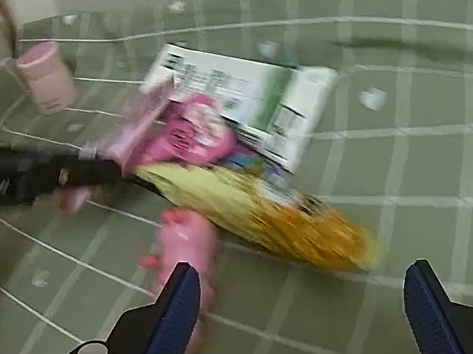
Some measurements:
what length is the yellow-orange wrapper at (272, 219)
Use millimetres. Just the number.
146
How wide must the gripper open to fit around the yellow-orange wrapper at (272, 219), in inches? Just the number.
1.4
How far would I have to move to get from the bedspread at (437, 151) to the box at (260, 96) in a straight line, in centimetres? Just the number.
13.0
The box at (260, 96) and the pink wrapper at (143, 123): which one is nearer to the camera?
pink wrapper
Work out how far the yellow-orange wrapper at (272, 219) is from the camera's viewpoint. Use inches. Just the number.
8.8
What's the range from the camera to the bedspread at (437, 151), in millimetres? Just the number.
247
